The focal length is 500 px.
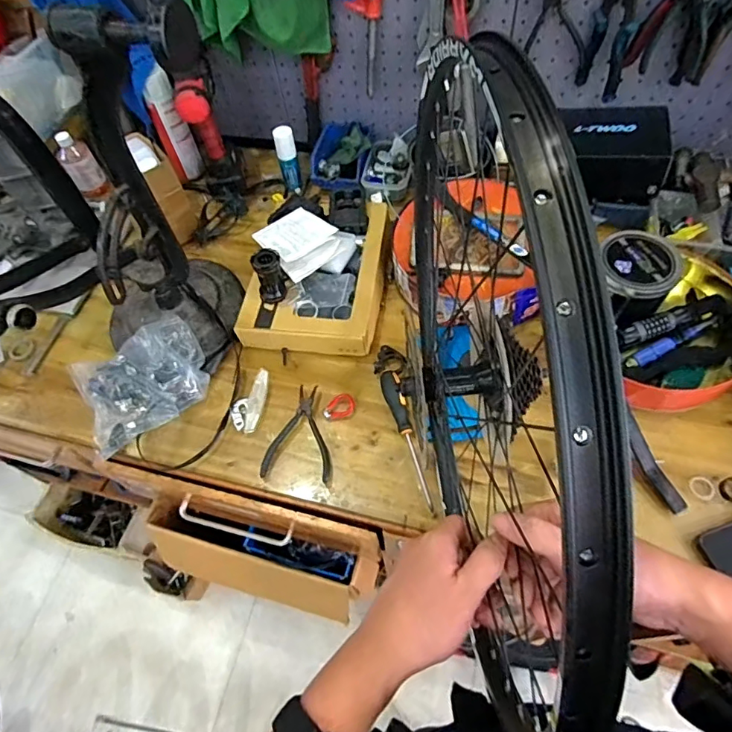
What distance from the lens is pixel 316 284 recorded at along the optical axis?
870 millimetres

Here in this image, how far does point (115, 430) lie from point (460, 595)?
0.653m

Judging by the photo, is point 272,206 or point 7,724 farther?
point 7,724

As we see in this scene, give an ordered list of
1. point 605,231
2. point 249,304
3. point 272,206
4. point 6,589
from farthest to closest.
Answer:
1. point 6,589
2. point 272,206
3. point 605,231
4. point 249,304

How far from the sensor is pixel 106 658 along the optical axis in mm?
1377

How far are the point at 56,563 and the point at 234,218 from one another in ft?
4.061

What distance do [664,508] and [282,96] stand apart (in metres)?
1.033

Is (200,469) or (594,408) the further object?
(200,469)

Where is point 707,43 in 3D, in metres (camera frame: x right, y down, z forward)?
(0.510, -0.483, 0.744)

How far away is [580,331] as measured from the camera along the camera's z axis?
208 millimetres

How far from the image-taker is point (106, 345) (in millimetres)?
918

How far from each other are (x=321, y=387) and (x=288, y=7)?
0.646 metres

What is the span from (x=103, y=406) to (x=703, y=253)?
102.0 centimetres

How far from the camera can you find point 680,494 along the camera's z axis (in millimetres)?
696

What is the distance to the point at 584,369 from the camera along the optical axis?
208 mm

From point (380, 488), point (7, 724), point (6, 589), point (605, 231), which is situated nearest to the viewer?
point (380, 488)

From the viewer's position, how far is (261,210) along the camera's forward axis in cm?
105.8

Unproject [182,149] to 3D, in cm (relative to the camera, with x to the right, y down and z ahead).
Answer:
(-40.3, -47.5, 106.6)

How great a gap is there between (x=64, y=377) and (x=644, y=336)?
99.3 centimetres

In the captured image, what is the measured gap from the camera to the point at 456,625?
0.343 meters

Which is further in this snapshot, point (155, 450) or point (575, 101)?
point (575, 101)

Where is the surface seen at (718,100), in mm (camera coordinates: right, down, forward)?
(602, -454, 853)

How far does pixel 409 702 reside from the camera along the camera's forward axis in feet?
4.173
